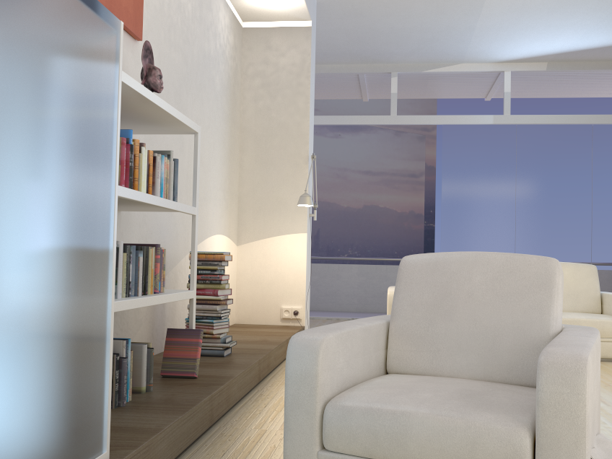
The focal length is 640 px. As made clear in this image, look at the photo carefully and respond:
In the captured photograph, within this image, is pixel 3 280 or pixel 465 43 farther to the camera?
pixel 465 43

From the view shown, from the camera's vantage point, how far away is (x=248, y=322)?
642 centimetres

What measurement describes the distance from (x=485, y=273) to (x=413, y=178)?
44.1 feet

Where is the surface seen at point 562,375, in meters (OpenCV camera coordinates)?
(0.69, 0.39, 1.69)

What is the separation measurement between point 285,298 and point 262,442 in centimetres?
356

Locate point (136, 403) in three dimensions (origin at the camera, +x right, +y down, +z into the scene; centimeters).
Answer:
(-75, 77, 283)

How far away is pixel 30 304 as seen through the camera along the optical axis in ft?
5.13

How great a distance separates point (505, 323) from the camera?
7.60 ft

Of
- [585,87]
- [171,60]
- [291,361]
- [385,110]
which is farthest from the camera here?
[385,110]

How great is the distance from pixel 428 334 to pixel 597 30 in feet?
21.2

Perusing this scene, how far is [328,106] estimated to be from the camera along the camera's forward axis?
48.8 ft

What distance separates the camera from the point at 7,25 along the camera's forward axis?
1461 mm

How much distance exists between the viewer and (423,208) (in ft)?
51.9

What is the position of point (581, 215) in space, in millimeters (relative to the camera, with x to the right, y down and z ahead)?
(3703, -189, 8542)

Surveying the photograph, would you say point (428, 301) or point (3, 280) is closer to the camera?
point (3, 280)

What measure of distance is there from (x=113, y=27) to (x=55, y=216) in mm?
680

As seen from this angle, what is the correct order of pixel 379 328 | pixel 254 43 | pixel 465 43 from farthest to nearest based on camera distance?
pixel 465 43 > pixel 254 43 > pixel 379 328

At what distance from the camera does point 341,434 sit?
77.2 inches

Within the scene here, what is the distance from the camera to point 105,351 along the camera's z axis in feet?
6.48

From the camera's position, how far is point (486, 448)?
1.76 meters

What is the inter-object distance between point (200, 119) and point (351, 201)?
378 inches

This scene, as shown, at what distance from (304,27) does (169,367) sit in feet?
13.7

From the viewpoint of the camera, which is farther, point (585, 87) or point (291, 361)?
point (585, 87)
